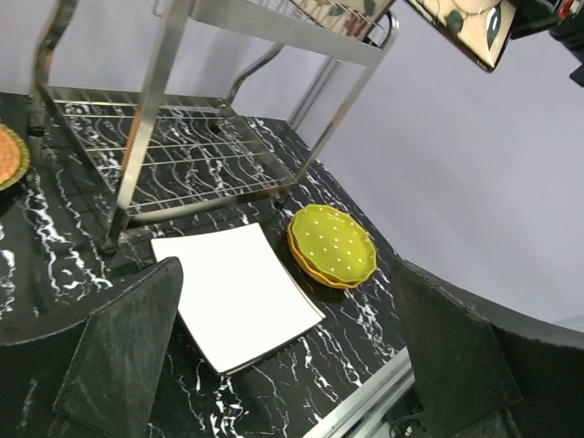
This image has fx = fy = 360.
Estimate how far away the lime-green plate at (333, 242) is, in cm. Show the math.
Physical span ≈ 19.3 cm
Edge pixels: (301, 210), (368, 277)
Span in the image = sqrt((368 - 301)^2 + (277 - 210)^2) = 95 px
Depth = focal length * physical span / span in the image = 360 * 19.3 / 95 = 73.1 cm
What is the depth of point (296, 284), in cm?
61.3
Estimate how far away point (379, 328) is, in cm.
68.3
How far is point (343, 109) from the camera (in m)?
0.64
